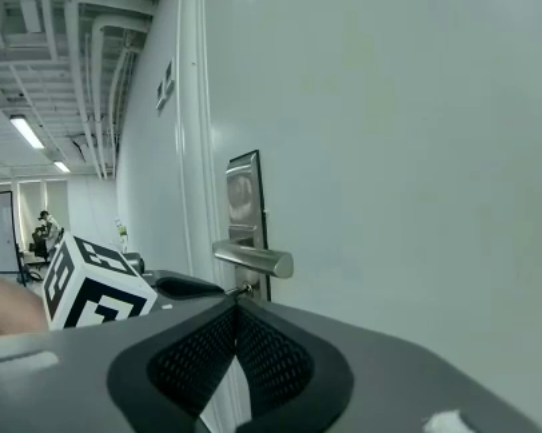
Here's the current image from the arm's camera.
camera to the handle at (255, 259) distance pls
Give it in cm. 18.3 cm
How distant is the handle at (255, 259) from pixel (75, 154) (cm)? 442.9 cm
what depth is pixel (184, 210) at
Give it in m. 0.397 m
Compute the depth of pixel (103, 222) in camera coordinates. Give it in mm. 3502 mm
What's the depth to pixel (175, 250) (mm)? 558 mm
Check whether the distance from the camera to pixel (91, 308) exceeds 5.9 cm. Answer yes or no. yes
